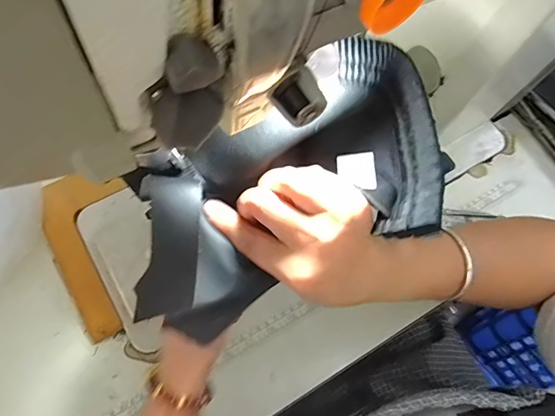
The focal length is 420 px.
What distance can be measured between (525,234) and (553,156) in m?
0.22

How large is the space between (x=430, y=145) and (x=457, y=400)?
18.1 cm

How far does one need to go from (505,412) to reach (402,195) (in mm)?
160

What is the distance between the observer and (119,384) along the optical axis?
0.41 meters

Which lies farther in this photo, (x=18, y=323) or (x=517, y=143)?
(x=517, y=143)

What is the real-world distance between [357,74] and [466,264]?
0.573ft

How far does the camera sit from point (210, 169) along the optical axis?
29.7cm

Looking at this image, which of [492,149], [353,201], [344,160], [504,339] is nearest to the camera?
[353,201]

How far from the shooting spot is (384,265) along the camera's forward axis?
317 millimetres

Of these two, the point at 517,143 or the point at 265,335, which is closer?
the point at 265,335

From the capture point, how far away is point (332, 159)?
332 millimetres

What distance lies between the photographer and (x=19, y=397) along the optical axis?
39.4 centimetres

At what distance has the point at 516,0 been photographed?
306 millimetres

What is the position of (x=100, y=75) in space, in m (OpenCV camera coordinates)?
(-0.060, -0.045, 0.141)

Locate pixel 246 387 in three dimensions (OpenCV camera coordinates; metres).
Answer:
(-0.030, 0.173, 0.406)

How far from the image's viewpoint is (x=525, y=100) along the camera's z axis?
0.56 m

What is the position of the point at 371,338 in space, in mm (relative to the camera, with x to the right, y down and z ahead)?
(95, 133, 434)

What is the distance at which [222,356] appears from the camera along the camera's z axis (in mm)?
421

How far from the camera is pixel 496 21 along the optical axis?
12.95 inches

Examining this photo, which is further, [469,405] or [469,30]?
[469,30]

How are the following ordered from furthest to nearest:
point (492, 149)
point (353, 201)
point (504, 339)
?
point (504, 339) > point (492, 149) > point (353, 201)

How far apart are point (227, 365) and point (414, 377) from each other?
0.28 m

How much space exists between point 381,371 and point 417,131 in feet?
1.24
